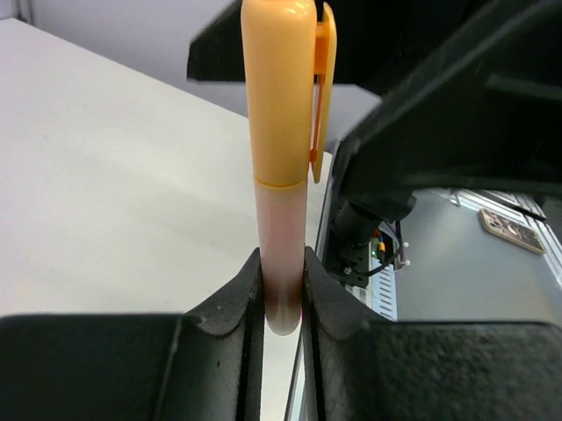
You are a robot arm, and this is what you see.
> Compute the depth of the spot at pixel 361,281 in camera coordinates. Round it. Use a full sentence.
The distance between the lens and the spot at pixel 361,281 is 49 cm.
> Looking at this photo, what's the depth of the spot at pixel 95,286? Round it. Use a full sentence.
In this image, the depth of the spot at pixel 95,286 is roughly 36 cm.
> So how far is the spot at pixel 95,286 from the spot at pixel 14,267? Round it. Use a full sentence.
The distance of the spot at pixel 95,286 from the spot at pixel 14,267 is about 8 cm.
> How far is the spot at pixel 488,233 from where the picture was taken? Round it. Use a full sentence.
The photo places the spot at pixel 488,233 at a depth of 73 cm.
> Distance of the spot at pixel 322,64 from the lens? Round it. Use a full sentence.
The camera's distance to the spot at pixel 322,64 comes out to 7 cm.
